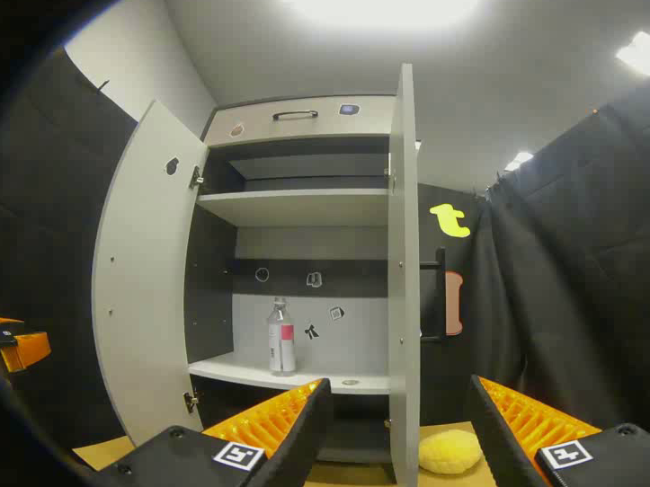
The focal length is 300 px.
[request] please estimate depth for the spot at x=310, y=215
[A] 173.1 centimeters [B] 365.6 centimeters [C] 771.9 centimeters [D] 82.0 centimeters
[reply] D
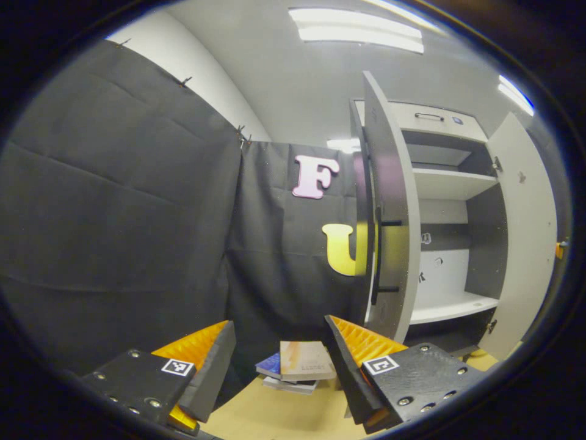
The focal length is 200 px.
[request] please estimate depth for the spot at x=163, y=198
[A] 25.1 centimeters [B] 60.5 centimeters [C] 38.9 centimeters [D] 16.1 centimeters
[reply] B
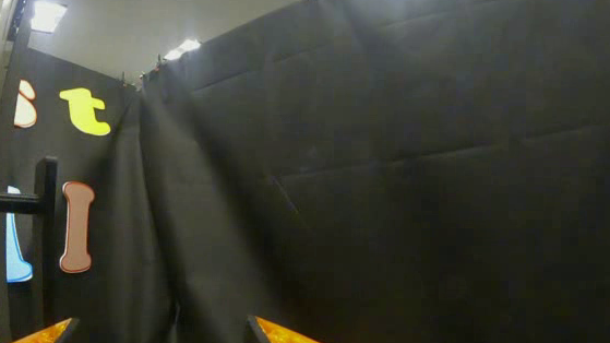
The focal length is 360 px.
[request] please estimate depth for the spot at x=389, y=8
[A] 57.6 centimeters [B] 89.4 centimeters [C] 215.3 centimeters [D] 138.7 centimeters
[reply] B
